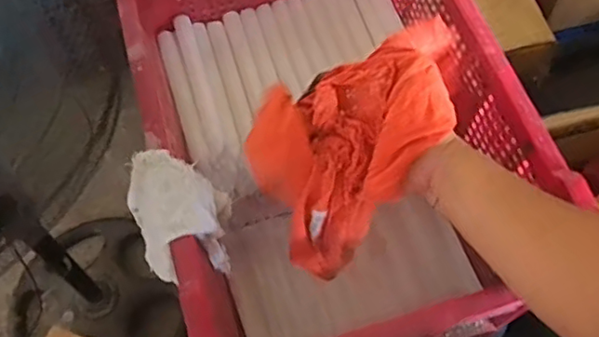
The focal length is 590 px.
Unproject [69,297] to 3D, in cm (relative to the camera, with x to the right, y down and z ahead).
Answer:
(-51.9, 29.1, 133.7)

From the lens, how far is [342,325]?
2.482 feet

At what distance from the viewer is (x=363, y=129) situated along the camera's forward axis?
506 mm

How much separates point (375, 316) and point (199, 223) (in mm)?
318

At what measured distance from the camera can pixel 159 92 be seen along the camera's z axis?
24.09 inches

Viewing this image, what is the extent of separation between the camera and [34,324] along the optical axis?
1.34 metres

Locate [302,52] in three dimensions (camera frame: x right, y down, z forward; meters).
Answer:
(0.004, -0.152, 0.779)

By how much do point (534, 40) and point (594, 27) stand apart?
400 mm

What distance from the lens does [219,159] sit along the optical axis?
722 millimetres

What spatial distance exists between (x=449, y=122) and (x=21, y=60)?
4.151 ft

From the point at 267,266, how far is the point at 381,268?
0.500 ft

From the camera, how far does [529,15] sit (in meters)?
1.22

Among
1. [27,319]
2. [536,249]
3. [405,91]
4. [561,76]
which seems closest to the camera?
[536,249]

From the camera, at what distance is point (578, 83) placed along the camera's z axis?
1564mm

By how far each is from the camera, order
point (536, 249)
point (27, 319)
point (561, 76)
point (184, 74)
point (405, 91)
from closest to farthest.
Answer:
point (536, 249) < point (405, 91) < point (184, 74) < point (27, 319) < point (561, 76)

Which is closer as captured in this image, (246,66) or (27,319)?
(246,66)

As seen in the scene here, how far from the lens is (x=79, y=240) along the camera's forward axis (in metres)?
1.44

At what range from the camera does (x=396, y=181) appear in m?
0.47

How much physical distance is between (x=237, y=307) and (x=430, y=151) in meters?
0.41

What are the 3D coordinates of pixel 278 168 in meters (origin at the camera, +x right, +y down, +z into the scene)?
(-0.018, 0.000, 0.523)

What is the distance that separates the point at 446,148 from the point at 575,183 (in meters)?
0.13

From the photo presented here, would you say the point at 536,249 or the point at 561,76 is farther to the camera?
the point at 561,76

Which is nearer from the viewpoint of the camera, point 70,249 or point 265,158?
point 265,158
